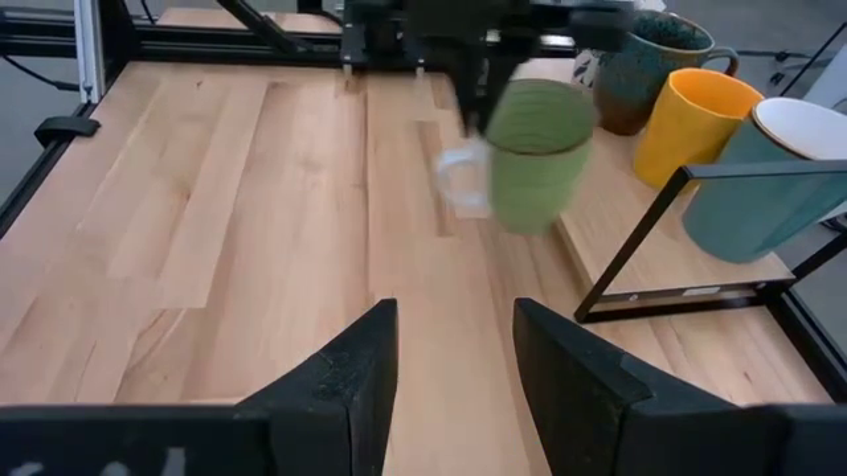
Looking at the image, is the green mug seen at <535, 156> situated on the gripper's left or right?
right

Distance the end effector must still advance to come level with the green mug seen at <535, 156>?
196mm or so.

